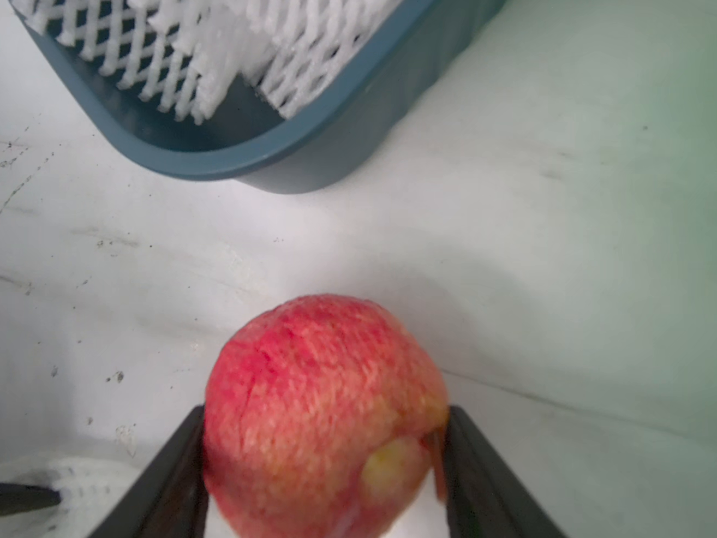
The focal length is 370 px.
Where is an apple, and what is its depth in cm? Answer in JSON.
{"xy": [325, 406], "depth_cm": 7.7}
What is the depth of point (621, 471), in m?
0.105
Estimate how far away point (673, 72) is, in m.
0.116
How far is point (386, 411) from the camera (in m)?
0.080
